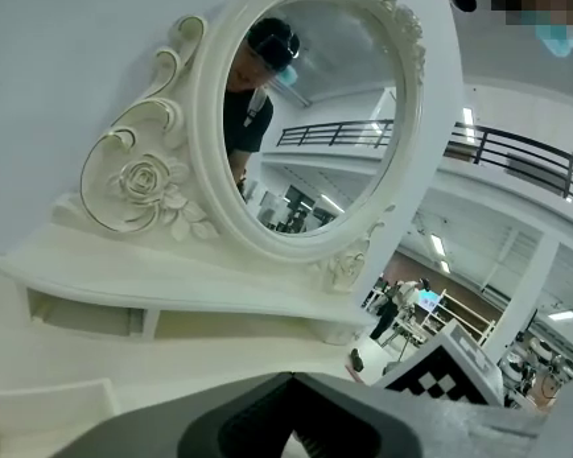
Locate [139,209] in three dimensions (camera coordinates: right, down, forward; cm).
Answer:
(-19.7, -3.5, 24.0)

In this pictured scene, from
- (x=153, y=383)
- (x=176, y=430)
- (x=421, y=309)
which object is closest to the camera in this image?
(x=176, y=430)

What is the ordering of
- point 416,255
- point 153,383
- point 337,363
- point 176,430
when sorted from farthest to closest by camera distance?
point 416,255 > point 337,363 > point 153,383 > point 176,430

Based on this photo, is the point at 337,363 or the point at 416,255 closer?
the point at 337,363

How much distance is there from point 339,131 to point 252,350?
4.98m

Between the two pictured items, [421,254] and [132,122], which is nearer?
[132,122]

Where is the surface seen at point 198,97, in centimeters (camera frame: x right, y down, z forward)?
(-11.1, -17.6, 23.7)

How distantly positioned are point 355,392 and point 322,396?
0.02 m

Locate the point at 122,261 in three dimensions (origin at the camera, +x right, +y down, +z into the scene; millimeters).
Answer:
(-201, 31, 203)

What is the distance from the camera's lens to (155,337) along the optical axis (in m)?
0.22

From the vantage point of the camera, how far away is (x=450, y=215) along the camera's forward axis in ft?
9.16

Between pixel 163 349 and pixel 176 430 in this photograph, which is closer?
pixel 176 430

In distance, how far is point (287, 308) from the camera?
0.32 m

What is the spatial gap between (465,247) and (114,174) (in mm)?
4689

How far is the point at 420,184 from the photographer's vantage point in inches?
27.95

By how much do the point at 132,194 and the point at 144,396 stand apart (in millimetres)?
238

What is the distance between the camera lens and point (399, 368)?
0.323 ft

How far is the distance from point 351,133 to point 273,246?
462.7cm

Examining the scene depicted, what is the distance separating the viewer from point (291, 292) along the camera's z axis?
1.368 feet

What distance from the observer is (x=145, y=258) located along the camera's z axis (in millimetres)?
241

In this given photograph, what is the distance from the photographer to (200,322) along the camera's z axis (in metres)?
0.29

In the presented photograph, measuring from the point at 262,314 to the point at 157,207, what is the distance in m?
0.31

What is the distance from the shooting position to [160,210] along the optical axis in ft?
0.86
